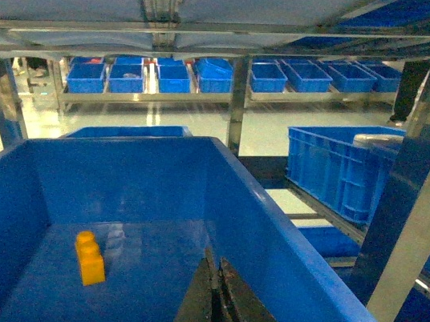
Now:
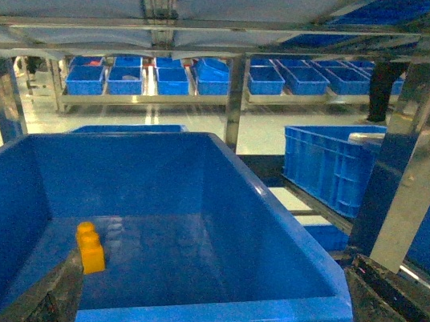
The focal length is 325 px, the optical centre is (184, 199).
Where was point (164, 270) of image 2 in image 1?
[165, 280]
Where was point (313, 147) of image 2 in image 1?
[317, 150]
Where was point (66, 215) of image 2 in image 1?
[66, 221]
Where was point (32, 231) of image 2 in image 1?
[31, 238]
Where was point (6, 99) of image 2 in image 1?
[4, 100]
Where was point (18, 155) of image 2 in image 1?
[15, 162]
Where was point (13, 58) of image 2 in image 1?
[11, 58]
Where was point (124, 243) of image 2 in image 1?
[125, 252]
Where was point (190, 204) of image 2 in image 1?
[192, 210]
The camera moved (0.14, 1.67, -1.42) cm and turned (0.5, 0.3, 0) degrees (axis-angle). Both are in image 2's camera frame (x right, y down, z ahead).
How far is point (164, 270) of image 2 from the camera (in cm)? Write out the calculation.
Match in image 1: (165, 280)
Lens distortion: small
With the camera's turn undone = (165, 280) rotated by (-0.5, -0.3, 0) degrees = (163, 283)
Disparity in y = 283 - 270 = 13 px
Pixels from centre = 283 - 199 = 84 px
Depth = (focal length * move down - pixels from centre * move ahead) / disparity = (325 * 1.67 - 84 * (-1.42)) / 13 = (542.75 - (-119.28)) / 13 = 662.03 / 13 = 50.9 cm
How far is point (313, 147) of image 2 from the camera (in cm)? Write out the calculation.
Match in image 1: (317, 150)
Lens distortion: small
With the camera's turn undone = (317, 150) rotated by (-0.5, -0.3, 0) degrees = (315, 153)
Disparity in y = 153 - 147 = 6 px, too small to triangulate
Estimated depth ≈ 86.6 cm
